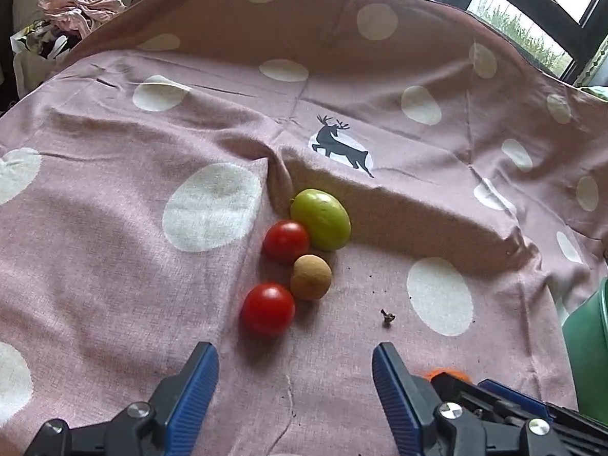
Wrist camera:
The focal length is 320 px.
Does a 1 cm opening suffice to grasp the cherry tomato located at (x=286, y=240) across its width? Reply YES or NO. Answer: NO
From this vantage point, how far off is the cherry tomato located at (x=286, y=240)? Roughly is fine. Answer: 19 cm
